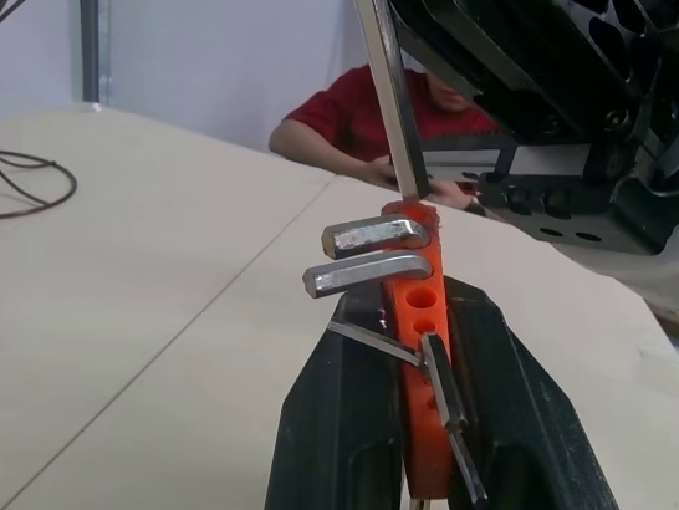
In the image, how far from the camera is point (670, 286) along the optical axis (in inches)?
5.20

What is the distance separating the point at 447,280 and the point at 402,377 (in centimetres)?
2.4

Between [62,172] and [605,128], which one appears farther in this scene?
[62,172]

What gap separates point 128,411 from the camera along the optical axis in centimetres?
25.8

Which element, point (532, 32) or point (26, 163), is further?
point (26, 163)

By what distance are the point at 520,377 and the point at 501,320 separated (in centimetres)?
1.2

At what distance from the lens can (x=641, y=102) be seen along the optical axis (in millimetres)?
95

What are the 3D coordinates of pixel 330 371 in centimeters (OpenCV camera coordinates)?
(-0.1, 1.6, 6.6)

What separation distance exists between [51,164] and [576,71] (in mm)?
529

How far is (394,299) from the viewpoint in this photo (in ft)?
0.24

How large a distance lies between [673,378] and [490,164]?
39.4 cm

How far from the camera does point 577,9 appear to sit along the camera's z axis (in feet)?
0.26

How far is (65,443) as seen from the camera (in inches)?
9.22

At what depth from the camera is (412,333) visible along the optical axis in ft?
0.23

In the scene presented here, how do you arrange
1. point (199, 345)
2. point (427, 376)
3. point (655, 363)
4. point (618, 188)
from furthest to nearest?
1. point (655, 363)
2. point (199, 345)
3. point (618, 188)
4. point (427, 376)

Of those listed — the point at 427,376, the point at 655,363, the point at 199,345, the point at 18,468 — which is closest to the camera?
the point at 427,376

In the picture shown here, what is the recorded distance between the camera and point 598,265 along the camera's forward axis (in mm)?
128

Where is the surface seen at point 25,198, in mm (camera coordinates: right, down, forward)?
(-271, -49, 432)

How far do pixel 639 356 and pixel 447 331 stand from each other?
43.6cm

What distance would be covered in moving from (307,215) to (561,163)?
43.5cm

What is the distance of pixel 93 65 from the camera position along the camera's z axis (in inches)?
35.88

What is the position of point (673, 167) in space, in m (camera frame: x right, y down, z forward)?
(0.073, -0.019, 0.103)

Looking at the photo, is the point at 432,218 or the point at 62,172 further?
the point at 62,172
